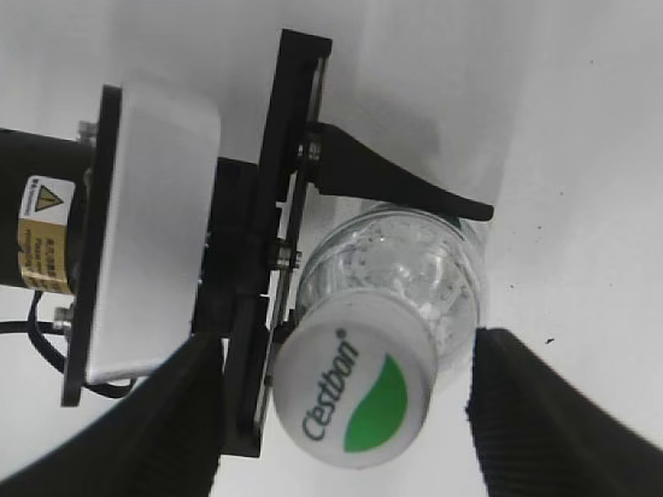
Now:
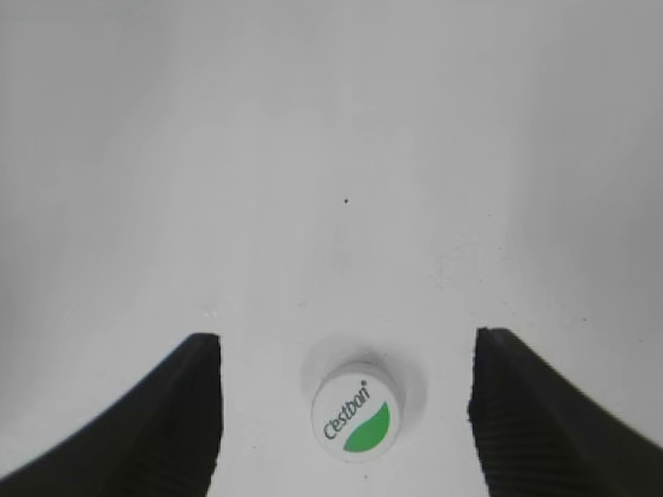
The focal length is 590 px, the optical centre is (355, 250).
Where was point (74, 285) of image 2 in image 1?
out of view
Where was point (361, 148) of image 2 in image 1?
out of view
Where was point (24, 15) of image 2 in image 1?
out of view
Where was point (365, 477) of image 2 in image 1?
out of view
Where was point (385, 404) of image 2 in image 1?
out of view
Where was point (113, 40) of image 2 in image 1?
out of view
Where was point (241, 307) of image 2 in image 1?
out of view
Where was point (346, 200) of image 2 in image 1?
out of view
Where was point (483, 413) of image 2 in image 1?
on the gripper
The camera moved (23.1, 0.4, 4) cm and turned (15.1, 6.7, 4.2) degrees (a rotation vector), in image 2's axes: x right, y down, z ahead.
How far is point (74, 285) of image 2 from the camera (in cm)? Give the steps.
Match in image 1: out of view, so can't triangulate
Depth ≈ 21.8 cm
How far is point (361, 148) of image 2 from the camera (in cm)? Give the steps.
Match in image 1: out of view, so can't triangulate
Depth ≈ 20.6 cm
